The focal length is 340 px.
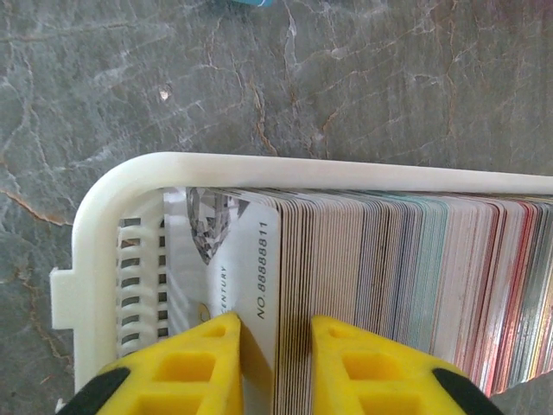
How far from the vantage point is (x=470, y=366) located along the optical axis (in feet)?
0.425

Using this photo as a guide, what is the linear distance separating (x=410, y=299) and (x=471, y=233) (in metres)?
0.032

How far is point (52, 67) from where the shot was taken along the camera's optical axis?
0.100 metres

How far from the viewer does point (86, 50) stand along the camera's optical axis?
0.337ft

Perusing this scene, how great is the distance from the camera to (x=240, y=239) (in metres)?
0.084

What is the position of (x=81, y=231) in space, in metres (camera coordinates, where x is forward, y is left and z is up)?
(0.075, 0.045, -0.006)

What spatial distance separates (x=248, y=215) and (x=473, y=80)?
16.5cm

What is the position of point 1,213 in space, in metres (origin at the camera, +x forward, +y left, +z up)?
(0.102, 0.085, -0.003)

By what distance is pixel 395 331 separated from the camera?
0.106 m

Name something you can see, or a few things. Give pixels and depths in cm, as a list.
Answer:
- card holder (259, 167): 9.1 cm

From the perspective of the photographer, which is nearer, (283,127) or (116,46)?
(116,46)

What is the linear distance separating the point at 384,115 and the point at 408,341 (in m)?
0.100

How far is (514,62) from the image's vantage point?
192 mm

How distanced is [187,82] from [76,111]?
36 millimetres

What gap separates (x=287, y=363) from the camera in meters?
0.084

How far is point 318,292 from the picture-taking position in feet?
0.287

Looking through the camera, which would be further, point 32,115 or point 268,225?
point 32,115

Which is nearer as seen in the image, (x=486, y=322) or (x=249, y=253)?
(x=249, y=253)
